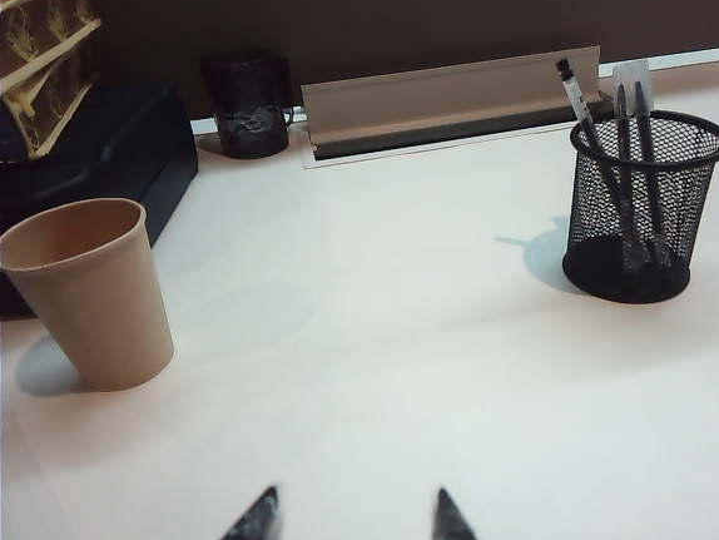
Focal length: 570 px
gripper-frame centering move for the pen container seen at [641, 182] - Right by 137 mm, down by 27 mm.
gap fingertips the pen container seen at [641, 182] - 283 mm.
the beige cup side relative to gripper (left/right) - Left.
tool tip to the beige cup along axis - 185 mm.
